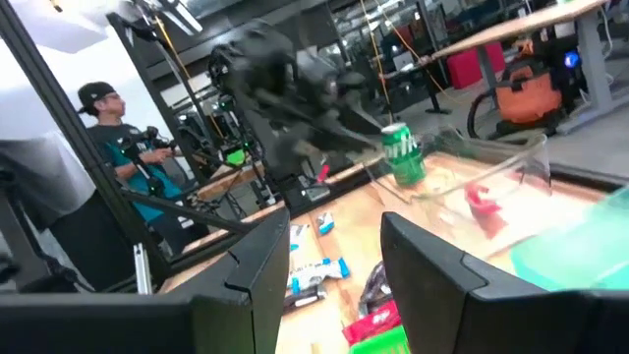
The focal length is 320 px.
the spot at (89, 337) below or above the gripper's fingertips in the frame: below
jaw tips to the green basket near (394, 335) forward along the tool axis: 10.1 centimetres
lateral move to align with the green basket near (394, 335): right by 5.5 centimetres
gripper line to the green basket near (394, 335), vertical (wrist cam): down by 15.7 centimetres
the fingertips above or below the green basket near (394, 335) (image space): above
